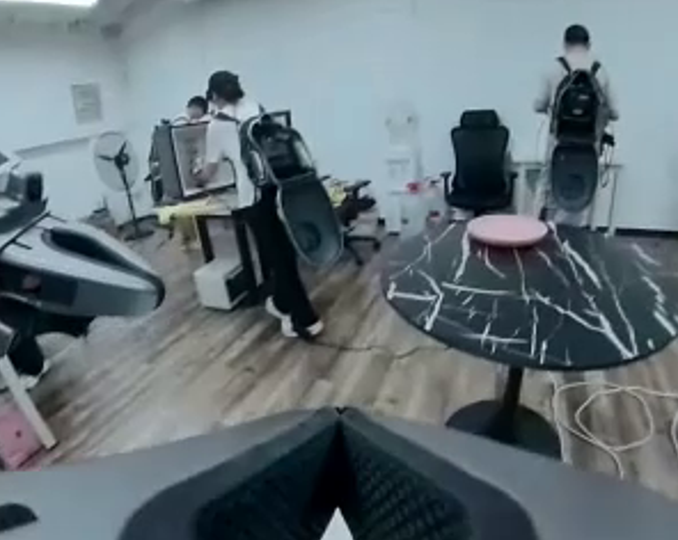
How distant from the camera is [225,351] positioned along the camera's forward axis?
1866mm

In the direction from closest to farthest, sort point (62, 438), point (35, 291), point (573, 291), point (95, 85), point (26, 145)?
point (35, 291)
point (573, 291)
point (62, 438)
point (26, 145)
point (95, 85)

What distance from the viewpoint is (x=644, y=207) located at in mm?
2475

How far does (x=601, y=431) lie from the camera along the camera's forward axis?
106.8 centimetres

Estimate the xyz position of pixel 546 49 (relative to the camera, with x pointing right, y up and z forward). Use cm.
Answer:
(175.1, 183.2, 233.1)

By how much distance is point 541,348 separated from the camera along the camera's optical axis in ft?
1.84

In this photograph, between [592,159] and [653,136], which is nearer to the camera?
[592,159]

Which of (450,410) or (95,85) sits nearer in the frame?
(450,410)

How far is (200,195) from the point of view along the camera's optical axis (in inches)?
83.03

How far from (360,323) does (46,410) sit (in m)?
1.76

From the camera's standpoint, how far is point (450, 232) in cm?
112.8

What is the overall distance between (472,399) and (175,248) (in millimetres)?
3370

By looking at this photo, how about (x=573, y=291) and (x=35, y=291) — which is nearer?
(x=35, y=291)

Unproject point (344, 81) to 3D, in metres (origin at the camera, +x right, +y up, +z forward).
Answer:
(0.056, 1.848, 3.118)

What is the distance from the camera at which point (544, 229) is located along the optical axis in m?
0.96

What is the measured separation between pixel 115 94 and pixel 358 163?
3900 mm

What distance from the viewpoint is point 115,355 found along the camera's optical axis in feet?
6.14

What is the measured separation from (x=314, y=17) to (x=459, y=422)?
3.62 m

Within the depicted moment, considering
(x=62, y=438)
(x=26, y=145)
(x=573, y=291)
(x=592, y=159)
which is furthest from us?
(x=26, y=145)

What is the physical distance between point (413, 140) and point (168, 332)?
2.58 metres

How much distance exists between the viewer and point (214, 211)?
6.057ft

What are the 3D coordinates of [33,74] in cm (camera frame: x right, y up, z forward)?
(-392.8, 242.9, 317.3)

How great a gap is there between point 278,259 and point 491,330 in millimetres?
1309
